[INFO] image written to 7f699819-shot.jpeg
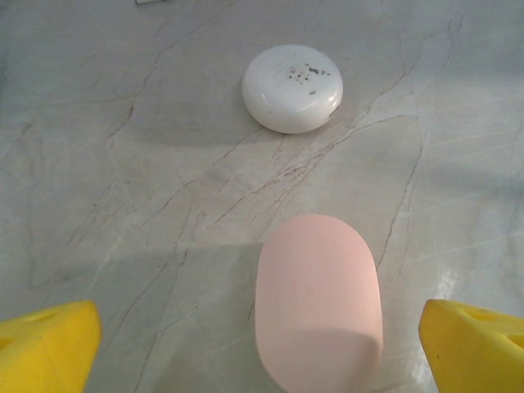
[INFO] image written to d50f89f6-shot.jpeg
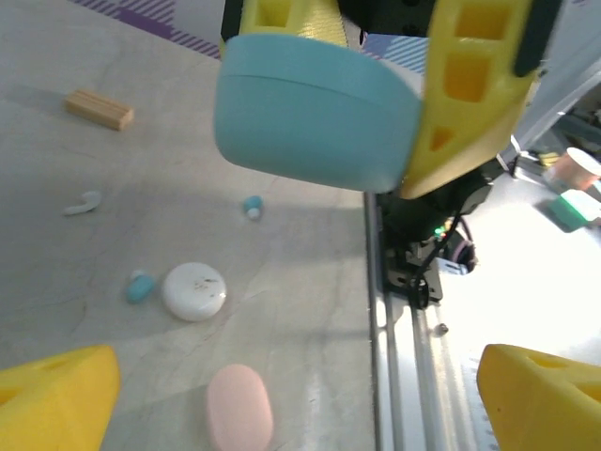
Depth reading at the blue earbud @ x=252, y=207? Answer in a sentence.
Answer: From the lens, the blue earbud @ x=252, y=207 is about 38.8 cm away.
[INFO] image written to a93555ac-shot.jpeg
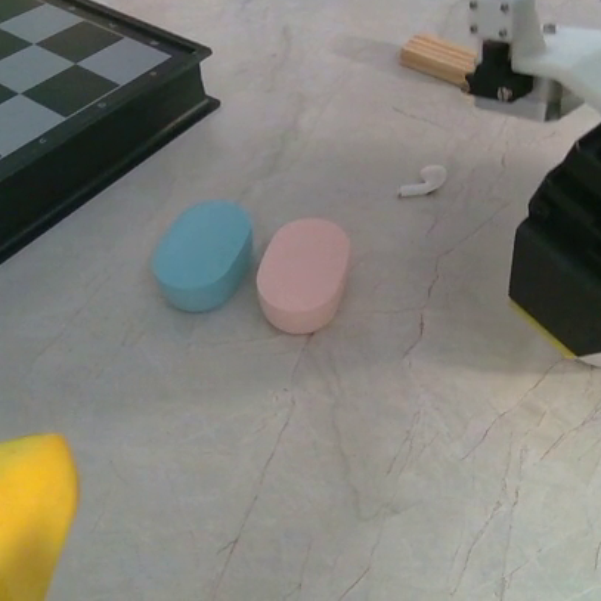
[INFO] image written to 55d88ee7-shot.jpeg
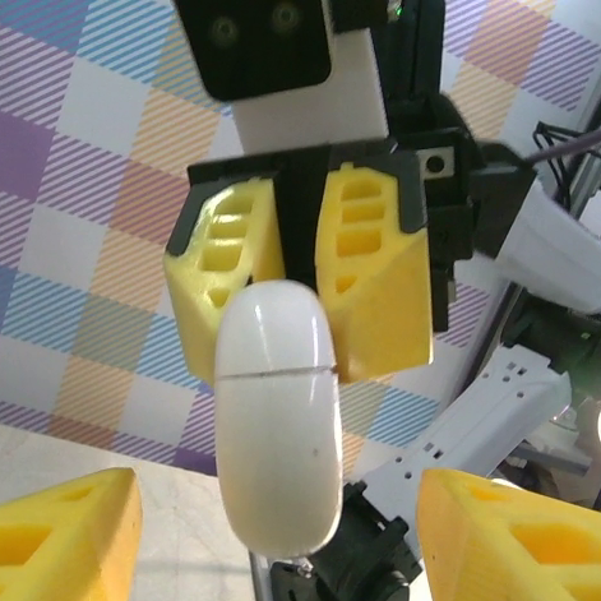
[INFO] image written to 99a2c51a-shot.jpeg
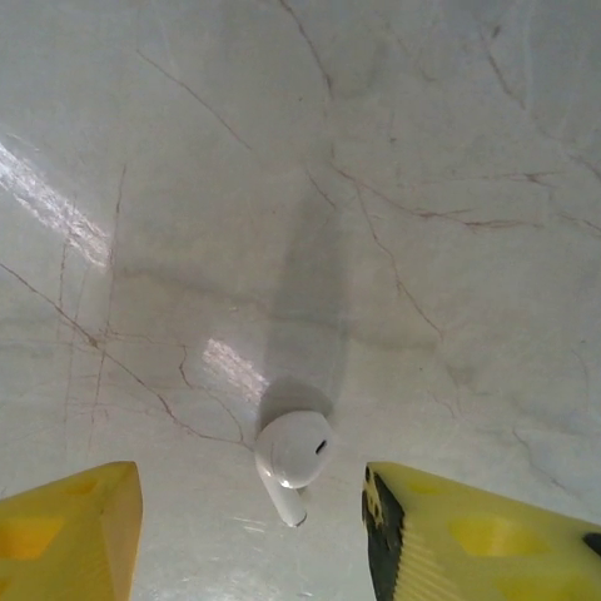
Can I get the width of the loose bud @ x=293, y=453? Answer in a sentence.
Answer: A gripper closing on the loose bud @ x=293, y=453 needs an opening of about 1.6 cm.
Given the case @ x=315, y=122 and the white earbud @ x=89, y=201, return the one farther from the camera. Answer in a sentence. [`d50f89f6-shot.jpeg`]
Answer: In terms of distance to the camera, between the case @ x=315, y=122 and the white earbud @ x=89, y=201 the larger belongs to the white earbud.
